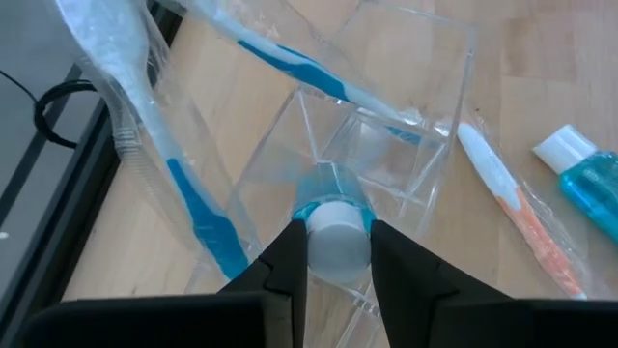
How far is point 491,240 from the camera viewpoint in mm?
171

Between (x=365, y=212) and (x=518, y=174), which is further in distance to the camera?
(x=518, y=174)

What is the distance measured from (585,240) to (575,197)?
0.075 ft

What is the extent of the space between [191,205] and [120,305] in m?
0.080

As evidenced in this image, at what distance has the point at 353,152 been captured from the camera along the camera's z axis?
18.4 centimetres

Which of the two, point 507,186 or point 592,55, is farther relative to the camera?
point 592,55

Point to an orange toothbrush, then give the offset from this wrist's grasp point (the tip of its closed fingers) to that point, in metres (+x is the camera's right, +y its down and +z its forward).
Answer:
(522, 213), offset (0.108, 0.001, 0.063)

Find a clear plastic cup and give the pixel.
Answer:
(406, 165)

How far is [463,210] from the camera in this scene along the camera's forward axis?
0.177 metres

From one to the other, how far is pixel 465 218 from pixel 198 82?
0.199 m

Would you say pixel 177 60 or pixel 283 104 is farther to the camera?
pixel 177 60

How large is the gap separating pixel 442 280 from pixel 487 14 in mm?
227

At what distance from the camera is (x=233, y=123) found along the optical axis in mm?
212

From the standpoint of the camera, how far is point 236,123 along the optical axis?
0.212m

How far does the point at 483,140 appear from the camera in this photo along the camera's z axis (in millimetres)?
189

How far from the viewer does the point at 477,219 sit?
17.5 centimetres

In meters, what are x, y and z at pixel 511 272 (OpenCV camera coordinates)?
(0.106, 0.050, 0.164)

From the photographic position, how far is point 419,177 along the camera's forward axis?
0.592ft

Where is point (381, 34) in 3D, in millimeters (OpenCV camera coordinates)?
(50, -102, 222)
